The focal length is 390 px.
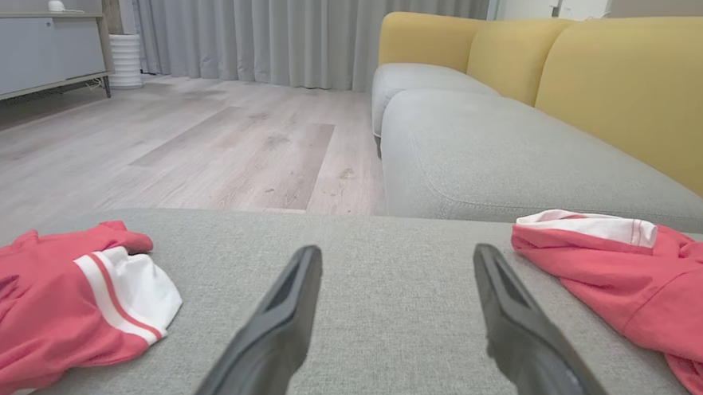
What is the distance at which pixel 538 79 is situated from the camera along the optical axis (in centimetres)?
159.9

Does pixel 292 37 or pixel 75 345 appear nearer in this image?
pixel 75 345

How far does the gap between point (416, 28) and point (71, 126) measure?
2.08 m

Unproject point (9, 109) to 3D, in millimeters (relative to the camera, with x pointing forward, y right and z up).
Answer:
(2325, -1884, 485)

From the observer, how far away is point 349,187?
1509 millimetres

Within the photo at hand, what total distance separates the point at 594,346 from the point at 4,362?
34.2cm

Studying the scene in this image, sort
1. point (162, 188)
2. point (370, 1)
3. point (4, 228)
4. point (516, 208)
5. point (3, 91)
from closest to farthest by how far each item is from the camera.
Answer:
point (516, 208), point (4, 228), point (162, 188), point (3, 91), point (370, 1)

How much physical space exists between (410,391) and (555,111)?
1.46 m

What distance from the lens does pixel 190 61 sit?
3692 mm

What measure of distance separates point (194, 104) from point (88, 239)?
8.374 ft

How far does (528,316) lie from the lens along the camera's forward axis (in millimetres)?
77

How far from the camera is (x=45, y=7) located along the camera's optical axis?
256.1 centimetres

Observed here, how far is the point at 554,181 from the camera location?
646 millimetres

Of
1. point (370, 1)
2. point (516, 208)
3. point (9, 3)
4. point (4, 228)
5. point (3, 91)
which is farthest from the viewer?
point (370, 1)

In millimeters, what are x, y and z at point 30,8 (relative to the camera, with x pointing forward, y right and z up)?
(2450, -1856, 1098)

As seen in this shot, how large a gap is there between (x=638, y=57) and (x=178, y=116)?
224.5 cm

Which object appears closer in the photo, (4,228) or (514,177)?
(514,177)

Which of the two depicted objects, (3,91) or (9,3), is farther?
(9,3)

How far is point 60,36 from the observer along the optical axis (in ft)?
7.37

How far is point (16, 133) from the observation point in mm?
1941

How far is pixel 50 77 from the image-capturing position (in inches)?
86.84

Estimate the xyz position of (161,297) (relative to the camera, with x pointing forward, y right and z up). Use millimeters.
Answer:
(283, -133, -71)

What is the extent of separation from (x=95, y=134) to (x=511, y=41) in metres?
2.04
